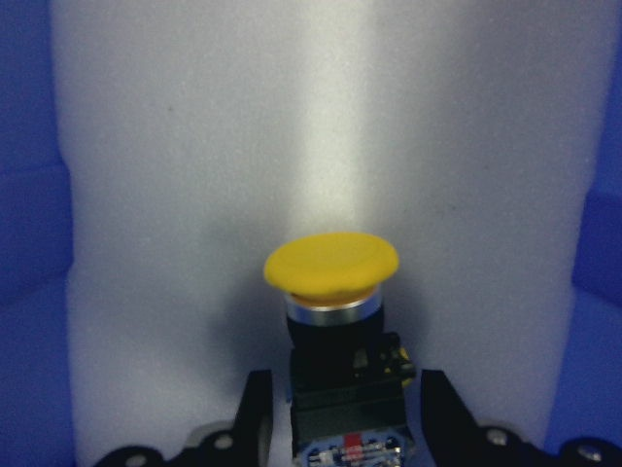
<question>Is it more than 0.09m from the camera to pixel (362, 238)? Write 1 for yes and 0 for no.</question>
<answer>1</answer>
<question>Find the depth of pixel (519, 305).</question>
<answer>Around 0.160m</answer>
<question>Is pixel (226, 415) more remote from the camera than pixel (346, 32)? Write 1 for yes and 0 for no.</question>
<answer>1</answer>
<question>How far away does pixel (366, 168) sit from the point where this was shot?</question>
<answer>Around 0.148m</answer>
